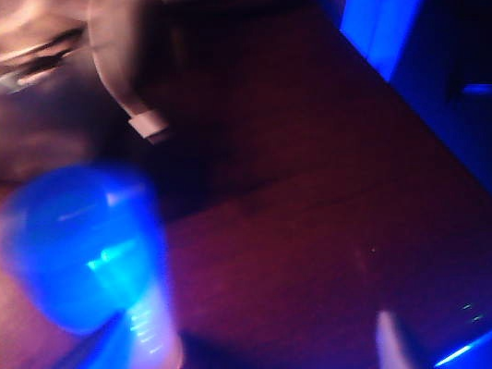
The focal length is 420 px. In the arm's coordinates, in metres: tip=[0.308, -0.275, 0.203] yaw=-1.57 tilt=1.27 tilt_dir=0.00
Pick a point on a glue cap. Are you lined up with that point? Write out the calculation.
Glue cap: pixel (79, 252)
Going straight down, the gripper lands: below the image
Offset right in the image ≈ -0.055 m
Offset up in the image ≈ 0.026 m
Image right, in the arm's axes = (cos(yaw), sin(yaw)) = (cos(-1.57), sin(-1.57)) = (0.001, -1.000)
Image up, in the arm's axes = (-sin(yaw), cos(yaw)) = (1.000, 0.001)
Move = offset right × image right + offset up × image up = -0.055 × (0.001, -1.000) + 0.026 × (1.000, 0.001) = (0.026, 0.055) m
Target = tip + move = (0.308, -0.275) + (0.026, 0.055) = (0.334, -0.220) m
Length of the move = √(0.026² + 0.055²) = 0.061 m
Lined up (within 0.02 m)? 0.061 ≥ 0.02, so no
